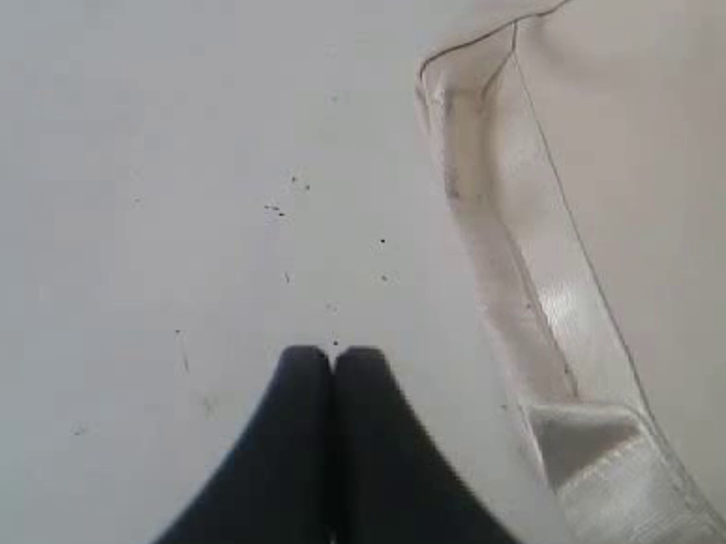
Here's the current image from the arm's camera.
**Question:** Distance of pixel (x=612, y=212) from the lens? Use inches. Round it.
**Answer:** 10

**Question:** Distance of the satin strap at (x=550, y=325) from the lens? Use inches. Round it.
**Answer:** 10

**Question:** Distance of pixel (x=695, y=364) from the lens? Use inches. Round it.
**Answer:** 9

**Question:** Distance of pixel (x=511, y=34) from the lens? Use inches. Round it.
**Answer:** 13

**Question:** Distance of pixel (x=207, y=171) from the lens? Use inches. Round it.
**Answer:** 13

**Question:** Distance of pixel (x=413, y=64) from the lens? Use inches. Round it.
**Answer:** 14

